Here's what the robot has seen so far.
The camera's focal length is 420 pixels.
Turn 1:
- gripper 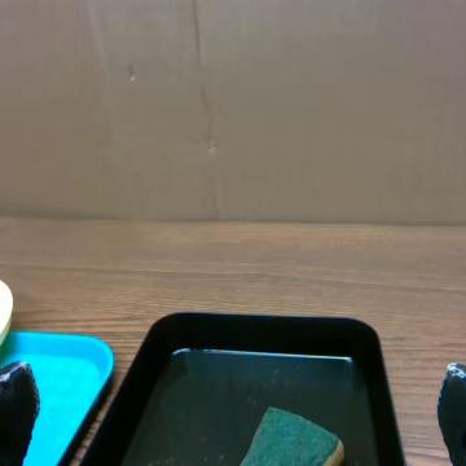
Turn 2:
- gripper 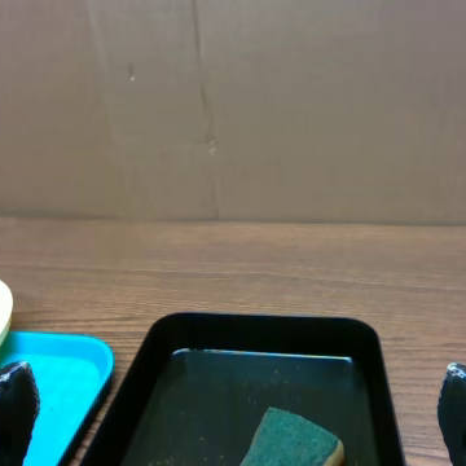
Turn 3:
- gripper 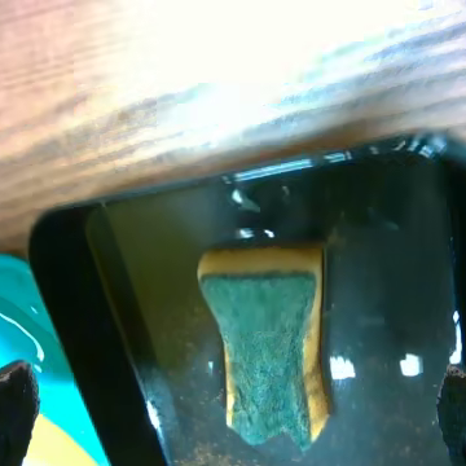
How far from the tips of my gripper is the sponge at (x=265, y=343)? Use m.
0.094 m
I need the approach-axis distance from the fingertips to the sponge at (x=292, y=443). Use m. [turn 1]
0.108 m
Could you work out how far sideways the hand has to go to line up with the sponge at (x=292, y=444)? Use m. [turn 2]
Right by 0.034 m
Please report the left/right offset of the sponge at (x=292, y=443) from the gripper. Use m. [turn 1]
Right by 0.034 m
